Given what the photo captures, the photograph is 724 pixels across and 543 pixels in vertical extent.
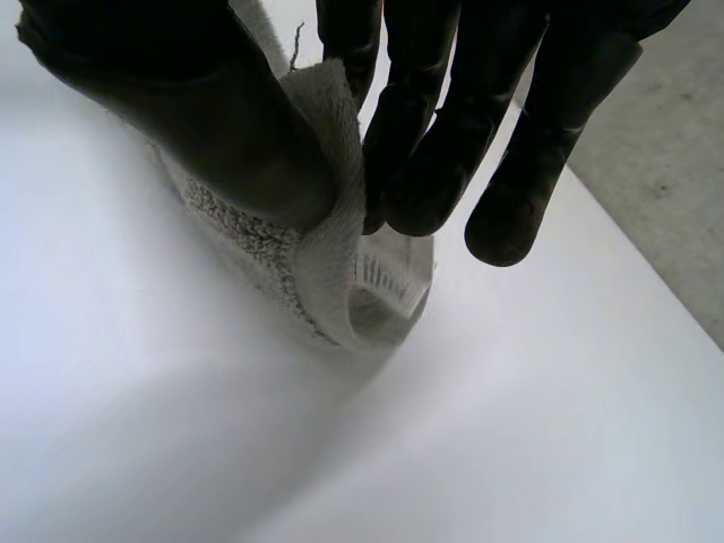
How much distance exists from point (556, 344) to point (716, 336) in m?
0.316

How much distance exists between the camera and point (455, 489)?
0.312m

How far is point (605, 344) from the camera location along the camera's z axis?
493 millimetres

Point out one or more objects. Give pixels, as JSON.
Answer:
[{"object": "small white label", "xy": [390, 273]}, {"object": "towel", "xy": [311, 250]}]

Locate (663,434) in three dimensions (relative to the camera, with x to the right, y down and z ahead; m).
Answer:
(0.304, 0.167, 0.439)

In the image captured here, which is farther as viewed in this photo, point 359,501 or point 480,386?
point 480,386

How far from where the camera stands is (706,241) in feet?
1.932

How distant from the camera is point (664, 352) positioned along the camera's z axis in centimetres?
53.4

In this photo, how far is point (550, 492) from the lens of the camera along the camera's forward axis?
0.339m

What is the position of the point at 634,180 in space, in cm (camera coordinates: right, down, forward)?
(39.9, -12.6, 63.9)

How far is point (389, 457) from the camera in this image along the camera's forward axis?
30.8 cm

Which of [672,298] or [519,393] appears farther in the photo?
[672,298]

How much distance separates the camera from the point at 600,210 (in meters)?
0.664

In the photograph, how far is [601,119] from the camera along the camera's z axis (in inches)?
25.82

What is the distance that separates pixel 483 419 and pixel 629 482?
145 mm

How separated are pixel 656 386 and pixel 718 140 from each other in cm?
32.7

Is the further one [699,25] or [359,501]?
[699,25]

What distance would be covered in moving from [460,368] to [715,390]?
376 mm
